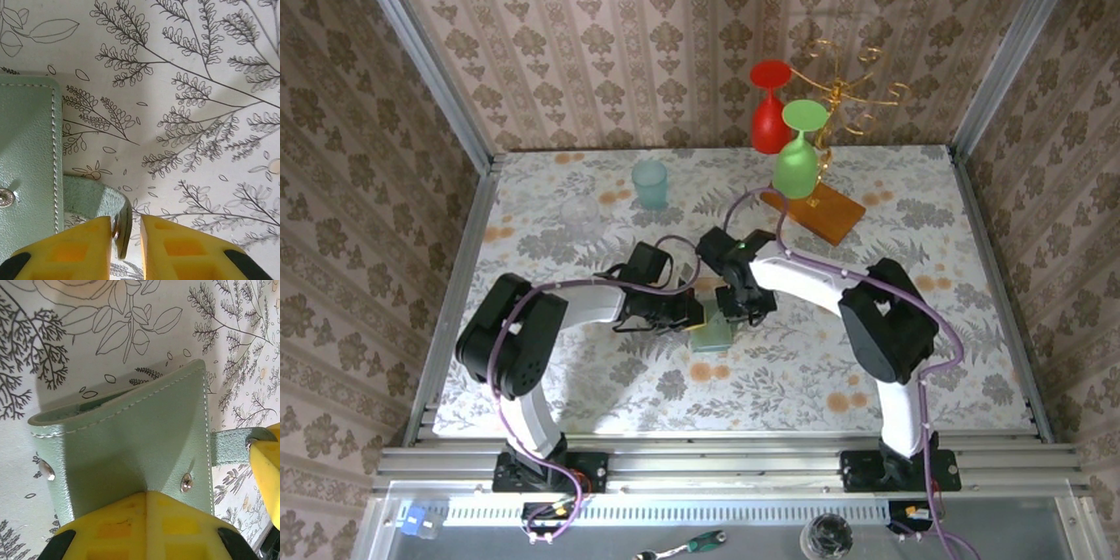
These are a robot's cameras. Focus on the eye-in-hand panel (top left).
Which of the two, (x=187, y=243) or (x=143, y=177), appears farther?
(x=143, y=177)

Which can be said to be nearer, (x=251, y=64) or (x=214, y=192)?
(x=251, y=64)

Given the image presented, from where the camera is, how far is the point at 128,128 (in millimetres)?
108

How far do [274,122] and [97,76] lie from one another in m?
0.086

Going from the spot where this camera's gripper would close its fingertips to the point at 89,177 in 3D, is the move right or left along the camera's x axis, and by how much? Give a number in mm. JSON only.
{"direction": "left", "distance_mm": 20}

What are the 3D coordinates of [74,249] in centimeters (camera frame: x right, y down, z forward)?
(-2.1, 3.5, 7.0)

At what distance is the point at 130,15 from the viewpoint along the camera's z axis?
0.091 metres

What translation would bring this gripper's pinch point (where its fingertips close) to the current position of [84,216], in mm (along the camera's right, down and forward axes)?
(-24, 5, 27)

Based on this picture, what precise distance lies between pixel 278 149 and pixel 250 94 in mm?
34

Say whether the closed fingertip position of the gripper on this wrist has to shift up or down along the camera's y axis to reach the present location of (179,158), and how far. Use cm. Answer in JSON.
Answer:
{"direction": "up", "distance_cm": 2.6}

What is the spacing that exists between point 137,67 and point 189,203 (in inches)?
3.01

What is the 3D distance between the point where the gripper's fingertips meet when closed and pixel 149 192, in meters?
0.031

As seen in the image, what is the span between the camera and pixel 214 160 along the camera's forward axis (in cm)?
11.8

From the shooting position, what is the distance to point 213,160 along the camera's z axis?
0.118 m

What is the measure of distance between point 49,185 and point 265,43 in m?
0.111

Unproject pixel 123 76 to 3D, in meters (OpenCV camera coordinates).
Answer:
(-0.007, -0.028, 0.099)

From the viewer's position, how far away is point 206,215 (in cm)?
12.9

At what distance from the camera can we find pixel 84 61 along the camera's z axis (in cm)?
9.5

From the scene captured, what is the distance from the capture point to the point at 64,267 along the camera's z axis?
0.186 feet

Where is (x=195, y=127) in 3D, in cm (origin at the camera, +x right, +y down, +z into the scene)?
(2.6, -0.6, 11.0)

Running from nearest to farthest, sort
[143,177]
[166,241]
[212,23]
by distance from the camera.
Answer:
[166,241] < [212,23] < [143,177]

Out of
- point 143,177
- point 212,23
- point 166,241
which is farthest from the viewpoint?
point 143,177

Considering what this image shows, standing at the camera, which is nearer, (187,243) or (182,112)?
(187,243)

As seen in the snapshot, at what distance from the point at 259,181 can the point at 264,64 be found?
59 millimetres

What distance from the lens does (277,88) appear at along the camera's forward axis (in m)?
0.107

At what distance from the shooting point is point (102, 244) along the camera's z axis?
6.8 cm

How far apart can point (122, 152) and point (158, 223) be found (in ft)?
0.133
